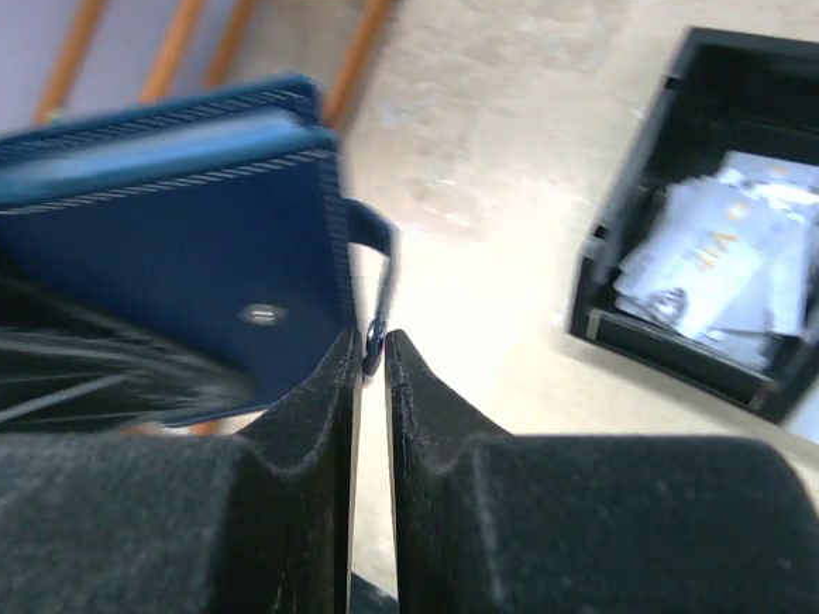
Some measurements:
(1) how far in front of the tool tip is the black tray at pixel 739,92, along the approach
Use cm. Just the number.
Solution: 20.4
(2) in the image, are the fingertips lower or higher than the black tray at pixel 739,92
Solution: lower
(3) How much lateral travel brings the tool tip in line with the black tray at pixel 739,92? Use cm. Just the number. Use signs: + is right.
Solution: +21.1
